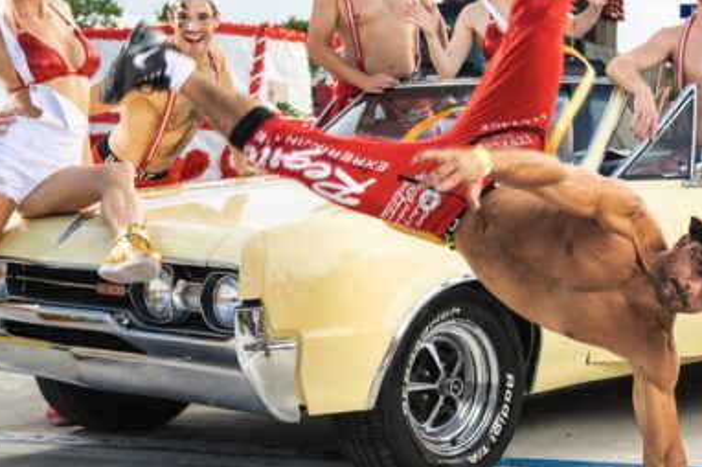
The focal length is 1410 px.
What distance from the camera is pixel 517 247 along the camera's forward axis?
4.00 metres

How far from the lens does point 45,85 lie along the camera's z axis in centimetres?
566

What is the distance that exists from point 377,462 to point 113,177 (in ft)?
4.63

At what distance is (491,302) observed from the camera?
206 inches

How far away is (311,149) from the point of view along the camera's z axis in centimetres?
410

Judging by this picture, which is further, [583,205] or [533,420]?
[533,420]

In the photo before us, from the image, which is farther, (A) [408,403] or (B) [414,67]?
(B) [414,67]

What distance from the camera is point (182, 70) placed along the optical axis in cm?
444

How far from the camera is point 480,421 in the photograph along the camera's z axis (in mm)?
5221

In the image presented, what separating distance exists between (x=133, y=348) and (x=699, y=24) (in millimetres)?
2940

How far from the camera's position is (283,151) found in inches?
163

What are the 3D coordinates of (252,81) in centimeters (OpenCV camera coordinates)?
(-81, -126, 1174)

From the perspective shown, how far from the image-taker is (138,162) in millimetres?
6312

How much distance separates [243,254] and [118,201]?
0.67 meters

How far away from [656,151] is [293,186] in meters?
1.54

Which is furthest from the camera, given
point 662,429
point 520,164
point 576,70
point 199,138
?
point 199,138

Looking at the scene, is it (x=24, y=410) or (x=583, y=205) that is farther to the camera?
(x=24, y=410)

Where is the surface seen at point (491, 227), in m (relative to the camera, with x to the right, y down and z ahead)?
(0.40, -0.02, 4.04)

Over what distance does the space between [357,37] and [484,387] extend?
218 centimetres

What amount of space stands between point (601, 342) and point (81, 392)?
3.00 metres

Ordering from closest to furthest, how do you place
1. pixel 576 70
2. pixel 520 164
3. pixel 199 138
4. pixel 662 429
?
pixel 520 164, pixel 662 429, pixel 576 70, pixel 199 138

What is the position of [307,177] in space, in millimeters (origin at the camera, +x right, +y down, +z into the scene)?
(-125, -162, 4097)

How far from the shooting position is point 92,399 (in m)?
6.36
